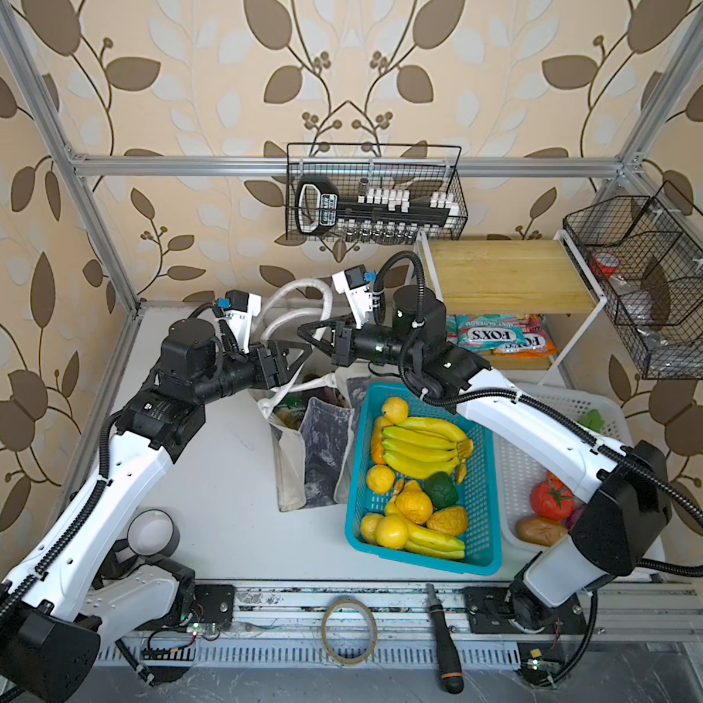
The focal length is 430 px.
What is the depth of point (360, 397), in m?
0.885
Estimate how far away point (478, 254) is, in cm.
85.7
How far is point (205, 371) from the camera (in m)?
0.549
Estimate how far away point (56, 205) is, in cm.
93.7
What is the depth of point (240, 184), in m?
0.982
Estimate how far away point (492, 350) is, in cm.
90.1
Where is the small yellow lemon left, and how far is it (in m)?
(380, 479), 0.856 m
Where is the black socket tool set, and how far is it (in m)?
(380, 215), 0.849 m
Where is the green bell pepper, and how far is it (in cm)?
(440, 486), 83.3 cm
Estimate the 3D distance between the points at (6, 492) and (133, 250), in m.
0.629
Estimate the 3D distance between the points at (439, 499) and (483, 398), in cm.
37.1
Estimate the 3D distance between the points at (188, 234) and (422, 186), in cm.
57.9
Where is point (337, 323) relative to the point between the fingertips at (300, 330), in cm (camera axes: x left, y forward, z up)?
-5.8, -5.3, 0.8
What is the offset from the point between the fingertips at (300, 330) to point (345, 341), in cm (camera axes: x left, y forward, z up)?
-6.8, -7.5, -2.0
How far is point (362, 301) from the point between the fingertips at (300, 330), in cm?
11.7
